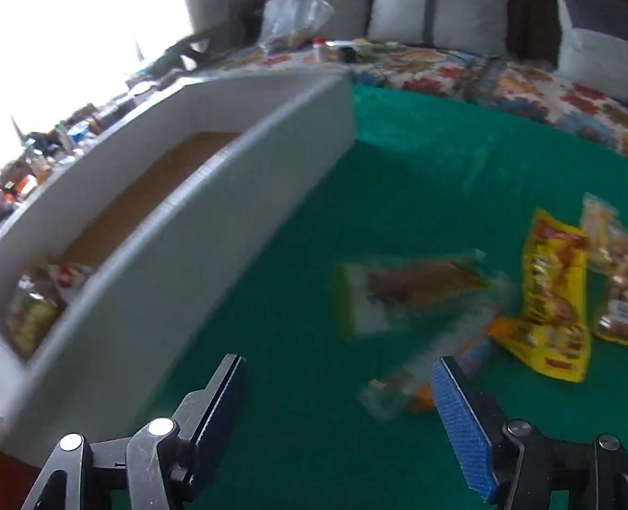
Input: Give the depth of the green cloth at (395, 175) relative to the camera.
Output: The camera is 36.7 cm from the green cloth at (395, 175).
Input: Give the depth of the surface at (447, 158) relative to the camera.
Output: The camera is 37.4 cm from the surface at (447, 158).
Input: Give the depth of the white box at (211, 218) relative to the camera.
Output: The camera is 25.5 cm from the white box at (211, 218).
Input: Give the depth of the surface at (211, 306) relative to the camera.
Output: The camera is 27.9 cm from the surface at (211, 306).
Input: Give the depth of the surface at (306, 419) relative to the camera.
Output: The camera is 20.5 cm from the surface at (306, 419).
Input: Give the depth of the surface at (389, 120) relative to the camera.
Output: The camera is 46.7 cm from the surface at (389, 120).
